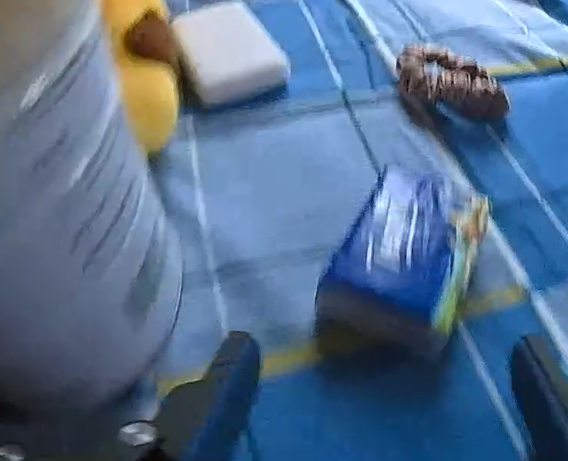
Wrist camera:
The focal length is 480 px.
> How far from the camera would you say the point at [171, 97] is?
Depth: 0.232 m.
> Check the photo: how much farther is the point at [391, 13] than the point at [80, 384]?
About 0.175 m.
> the camera and the point at [66, 381] less than 0.3 m apart?
yes
